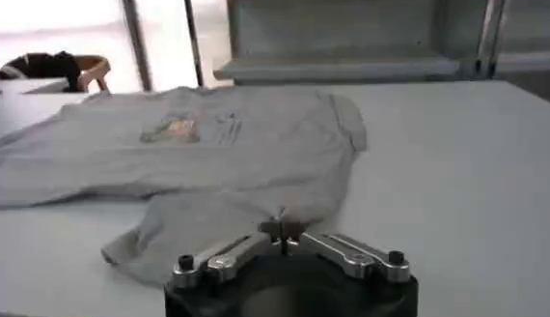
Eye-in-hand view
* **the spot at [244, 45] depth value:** 1.53 meters
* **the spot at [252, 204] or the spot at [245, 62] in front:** the spot at [252, 204]
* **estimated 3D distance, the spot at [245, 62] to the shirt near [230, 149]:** 1.02 meters
